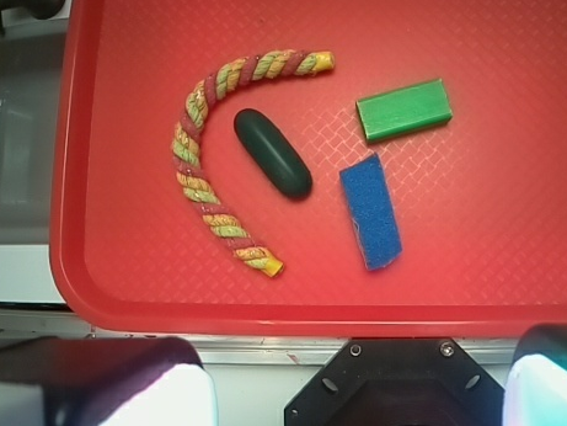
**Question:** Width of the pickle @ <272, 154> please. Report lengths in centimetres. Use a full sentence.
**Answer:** Edge to edge, the pickle @ <272, 154> spans 2.5 cm.

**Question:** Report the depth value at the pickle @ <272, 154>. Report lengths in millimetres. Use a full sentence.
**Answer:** Measured from the camera, the pickle @ <272, 154> is 269 mm away.

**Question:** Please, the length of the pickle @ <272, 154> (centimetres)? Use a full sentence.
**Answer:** Taking its longest dimension, the pickle @ <272, 154> measures about 7.3 cm.

